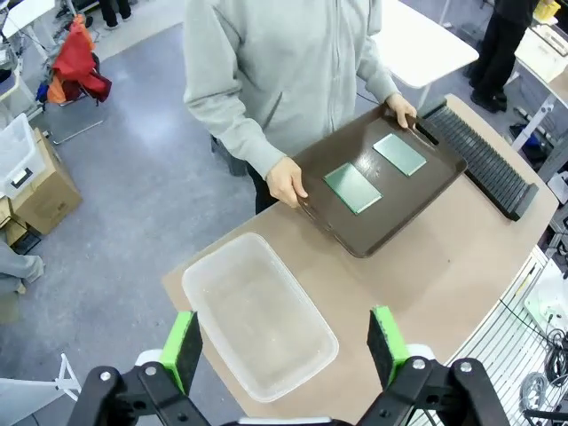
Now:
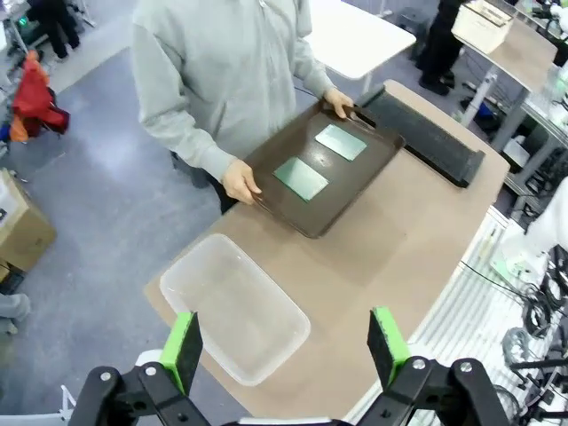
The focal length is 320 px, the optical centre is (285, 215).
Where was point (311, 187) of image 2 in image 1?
[362, 199]
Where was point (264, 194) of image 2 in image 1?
[310, 199]
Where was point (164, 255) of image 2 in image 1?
[189, 239]
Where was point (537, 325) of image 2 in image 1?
[557, 373]
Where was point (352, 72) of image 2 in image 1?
[413, 80]
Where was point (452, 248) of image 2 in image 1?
[493, 284]
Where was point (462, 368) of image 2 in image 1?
on the gripper
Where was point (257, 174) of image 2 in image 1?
[306, 176]
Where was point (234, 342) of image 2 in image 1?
[253, 351]
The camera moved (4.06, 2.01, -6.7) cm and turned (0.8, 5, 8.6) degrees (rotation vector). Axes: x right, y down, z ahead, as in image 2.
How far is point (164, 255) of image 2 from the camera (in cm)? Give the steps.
Match in image 1: (189, 239)
Lens distortion: too large to triangulate
Depth ≈ 174.1 cm
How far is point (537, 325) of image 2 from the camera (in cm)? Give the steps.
Match in image 1: (557, 373)
Lens distortion: too large to triangulate
Depth ≈ 84.1 cm
